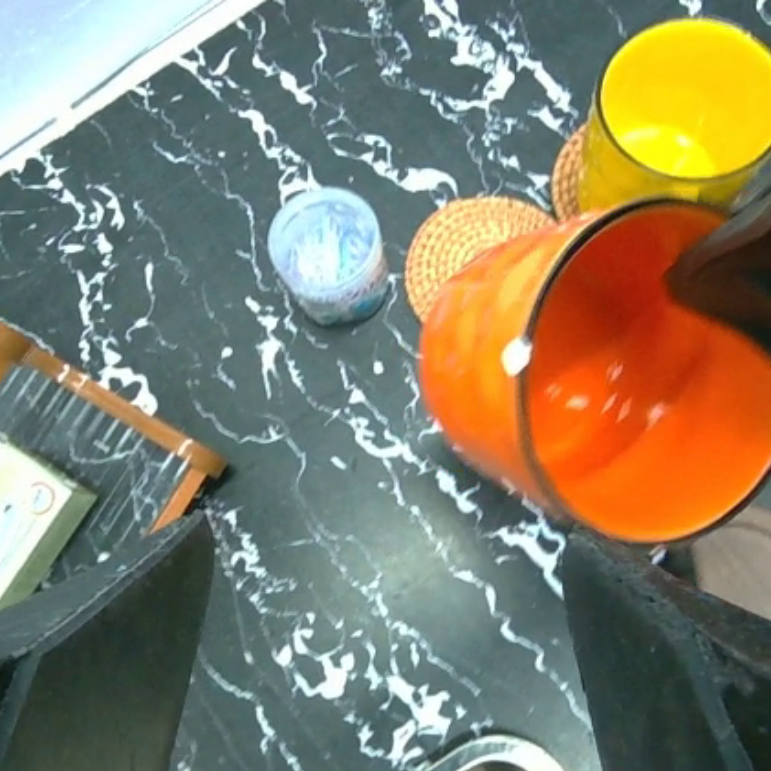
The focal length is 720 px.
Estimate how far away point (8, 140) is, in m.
0.469
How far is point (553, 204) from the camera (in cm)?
42.1
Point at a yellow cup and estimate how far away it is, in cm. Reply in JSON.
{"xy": [687, 114], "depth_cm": 39.2}
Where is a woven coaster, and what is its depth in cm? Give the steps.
Position in the image: (467, 228)
Edges: (405, 284), (515, 199)
Span in the image = √((515 - 405)² + (284 - 199)²) = 139 px
Physical span ≈ 8.3 cm
Distance from the camera = focal length · physical span / span in the image = 720 · 8.3 / 139 = 43.0 cm
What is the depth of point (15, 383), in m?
0.428
